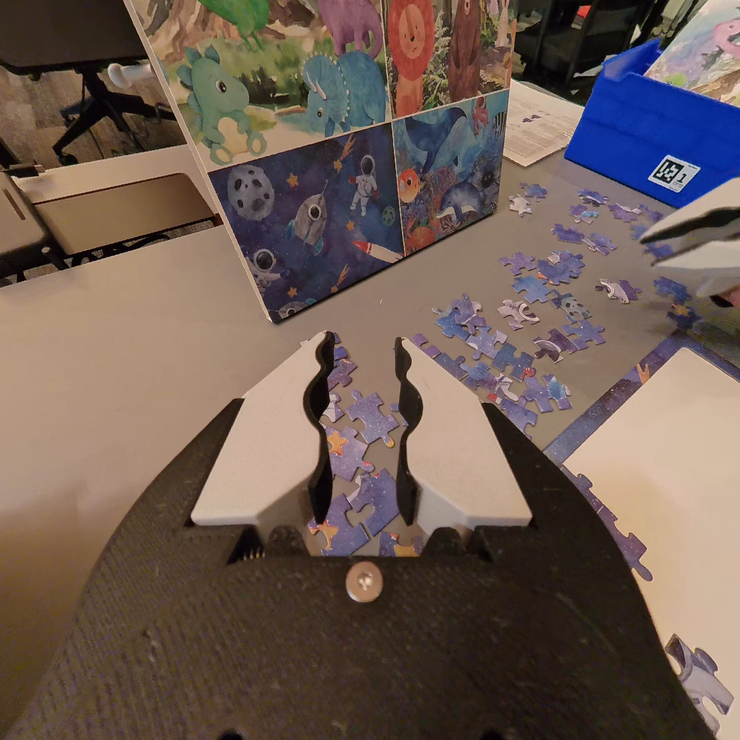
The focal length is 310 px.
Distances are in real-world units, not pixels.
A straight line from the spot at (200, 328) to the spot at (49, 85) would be 304 cm long.
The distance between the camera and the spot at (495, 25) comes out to 26 cm.
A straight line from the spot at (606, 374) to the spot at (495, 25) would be 31 cm long.
